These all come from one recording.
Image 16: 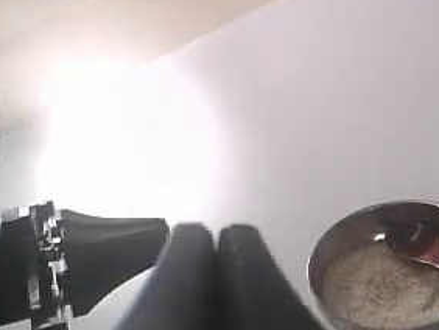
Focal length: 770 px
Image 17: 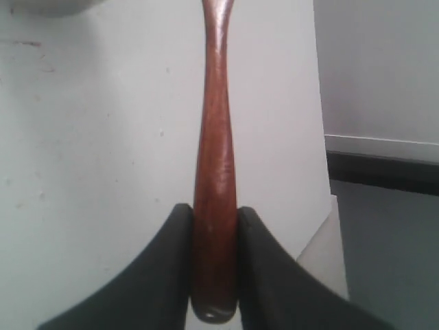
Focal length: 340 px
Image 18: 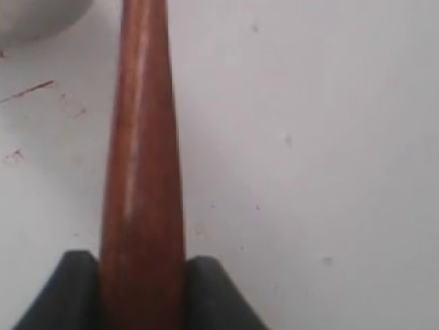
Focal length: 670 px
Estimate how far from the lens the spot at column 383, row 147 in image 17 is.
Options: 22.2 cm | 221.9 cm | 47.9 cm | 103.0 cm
103.0 cm
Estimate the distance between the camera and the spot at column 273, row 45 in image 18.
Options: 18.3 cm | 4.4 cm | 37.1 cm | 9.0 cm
37.1 cm
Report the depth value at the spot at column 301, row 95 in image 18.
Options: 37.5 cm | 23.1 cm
37.5 cm
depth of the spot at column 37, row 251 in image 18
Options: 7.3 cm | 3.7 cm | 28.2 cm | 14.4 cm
28.2 cm
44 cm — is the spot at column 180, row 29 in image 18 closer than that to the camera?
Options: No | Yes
Yes
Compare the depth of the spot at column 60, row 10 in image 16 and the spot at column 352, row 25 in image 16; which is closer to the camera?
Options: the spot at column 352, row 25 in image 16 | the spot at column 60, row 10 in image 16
the spot at column 352, row 25 in image 16
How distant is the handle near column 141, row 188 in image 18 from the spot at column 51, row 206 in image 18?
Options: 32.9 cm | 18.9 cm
18.9 cm
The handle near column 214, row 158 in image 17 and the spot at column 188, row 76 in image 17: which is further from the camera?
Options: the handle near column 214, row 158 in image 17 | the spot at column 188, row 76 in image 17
the spot at column 188, row 76 in image 17
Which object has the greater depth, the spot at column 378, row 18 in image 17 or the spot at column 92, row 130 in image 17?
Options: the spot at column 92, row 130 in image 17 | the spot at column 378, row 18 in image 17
the spot at column 378, row 18 in image 17
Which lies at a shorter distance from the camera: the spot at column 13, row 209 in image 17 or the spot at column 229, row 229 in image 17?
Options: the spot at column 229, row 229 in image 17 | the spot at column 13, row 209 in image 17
the spot at column 229, row 229 in image 17
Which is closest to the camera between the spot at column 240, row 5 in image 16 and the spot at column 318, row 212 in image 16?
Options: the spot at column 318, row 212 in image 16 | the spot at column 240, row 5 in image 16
the spot at column 318, row 212 in image 16
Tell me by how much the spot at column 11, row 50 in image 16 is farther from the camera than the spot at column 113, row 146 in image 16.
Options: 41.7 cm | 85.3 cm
41.7 cm
